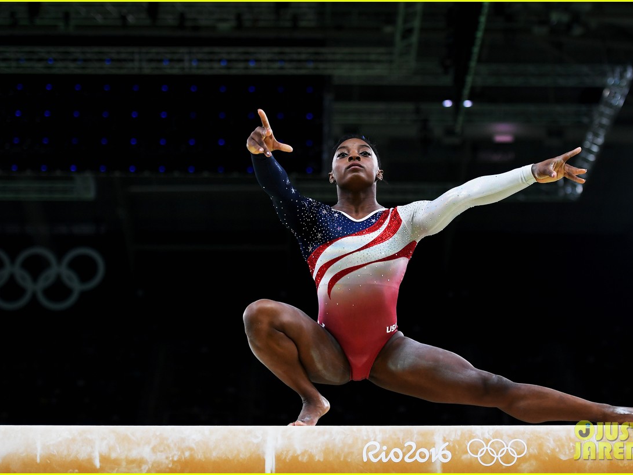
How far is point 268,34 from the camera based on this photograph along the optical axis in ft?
62.3

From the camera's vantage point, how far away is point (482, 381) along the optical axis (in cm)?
640

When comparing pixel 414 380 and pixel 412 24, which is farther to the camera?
pixel 412 24

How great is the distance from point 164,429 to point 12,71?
1071cm

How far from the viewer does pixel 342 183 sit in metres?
7.32

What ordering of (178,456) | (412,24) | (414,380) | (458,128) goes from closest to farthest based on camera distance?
1. (178,456)
2. (414,380)
3. (412,24)
4. (458,128)

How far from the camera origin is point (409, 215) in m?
7.05

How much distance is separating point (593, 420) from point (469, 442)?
2.71 ft

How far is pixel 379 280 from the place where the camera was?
678cm

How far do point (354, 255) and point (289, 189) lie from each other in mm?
459

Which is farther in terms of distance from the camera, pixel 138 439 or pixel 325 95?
pixel 325 95

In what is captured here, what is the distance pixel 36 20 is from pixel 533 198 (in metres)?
6.48

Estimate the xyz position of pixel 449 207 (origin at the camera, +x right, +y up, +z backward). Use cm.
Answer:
(59, 13, -679)

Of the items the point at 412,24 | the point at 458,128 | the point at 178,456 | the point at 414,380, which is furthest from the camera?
the point at 458,128

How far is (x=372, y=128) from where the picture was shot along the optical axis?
66.7ft

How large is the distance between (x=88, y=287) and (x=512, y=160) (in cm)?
660

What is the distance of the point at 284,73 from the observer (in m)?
15.8

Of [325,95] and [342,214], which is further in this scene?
[325,95]

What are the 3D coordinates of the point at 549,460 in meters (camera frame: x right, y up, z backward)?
(0.85, -0.81, -5.57)

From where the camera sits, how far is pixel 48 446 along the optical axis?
5.54 m

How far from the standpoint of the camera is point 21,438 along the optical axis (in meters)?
5.55

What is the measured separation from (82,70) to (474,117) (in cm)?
545

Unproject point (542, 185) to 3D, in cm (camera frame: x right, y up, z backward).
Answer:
(281, 65, -1901)
